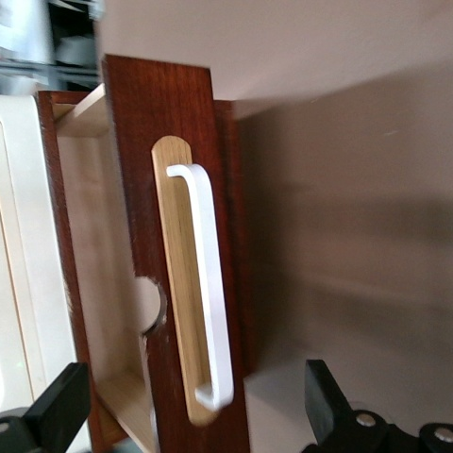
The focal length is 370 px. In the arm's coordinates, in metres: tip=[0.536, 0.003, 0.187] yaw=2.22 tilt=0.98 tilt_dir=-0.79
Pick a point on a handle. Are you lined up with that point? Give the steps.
Handle: pixel (205, 282)
Spot straight below the gripper: (415, 263)
Offset right in the picture ≈ -0.049 m
Offset up in the picture ≈ 0.005 m (as if seen from straight overhead; perspective puts the point's pixel below the landing spot)
Picture right, in the arm's axes = (cos(yaw), sin(yaw)) = (cos(2.22), sin(2.22)) = (-0.605, 0.797)
Picture up, in the arm's axes = (-sin(yaw), cos(yaw)) = (-0.797, -0.605)
Move = offset right * picture right + offset up * picture up = -0.049 * (-0.605, 0.797) + 0.005 * (-0.797, -0.605) = (0.026, -0.042) m
New position = tip + move = (0.536, 0.003) + (0.026, -0.042) = (0.562, -0.039) m
Distance to move = sqrt(0.026^2 + (-0.042)^2) = 0.049 m
Lined up (within 0.02 m)? 0.049 >= 0.02, so no
